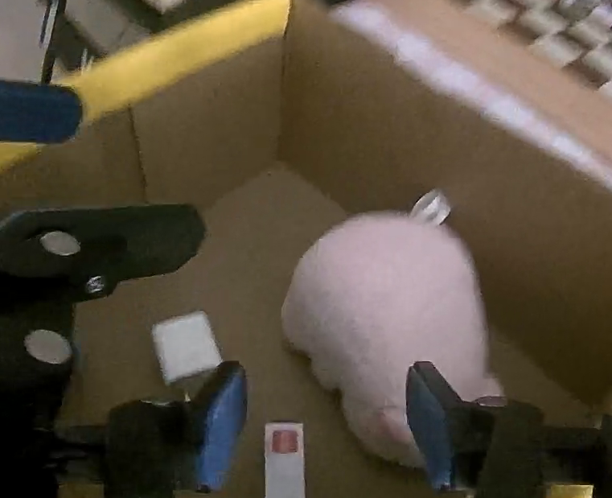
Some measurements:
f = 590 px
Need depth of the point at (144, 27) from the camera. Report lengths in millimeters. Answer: 499 mm
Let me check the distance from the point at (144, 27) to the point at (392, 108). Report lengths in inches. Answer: 13 in
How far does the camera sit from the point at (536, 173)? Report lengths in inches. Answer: 9 in
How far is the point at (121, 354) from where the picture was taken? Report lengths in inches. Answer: 11 in
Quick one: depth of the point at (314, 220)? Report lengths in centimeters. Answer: 34 cm
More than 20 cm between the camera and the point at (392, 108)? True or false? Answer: True
